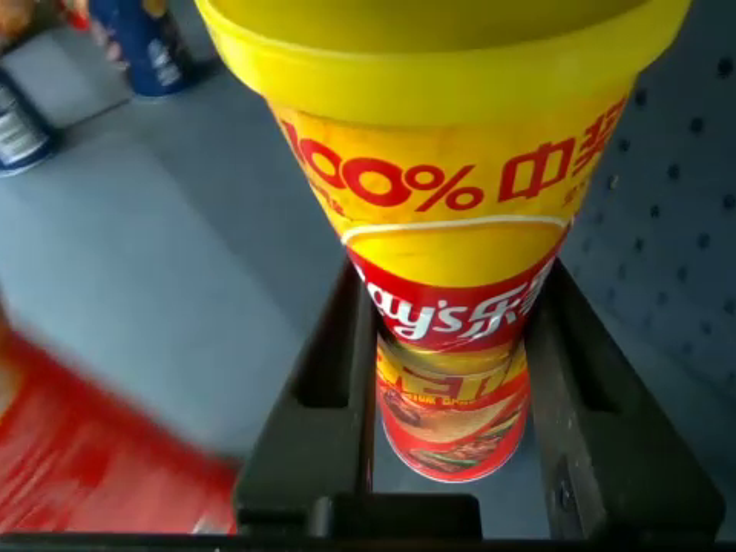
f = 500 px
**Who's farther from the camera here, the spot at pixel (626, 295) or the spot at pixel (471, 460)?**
the spot at pixel (626, 295)

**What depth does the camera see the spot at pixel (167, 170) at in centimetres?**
about 41.1cm

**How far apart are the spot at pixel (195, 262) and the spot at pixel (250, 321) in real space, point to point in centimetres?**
about 6.7cm

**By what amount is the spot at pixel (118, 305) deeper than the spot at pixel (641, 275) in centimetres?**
about 7.3cm

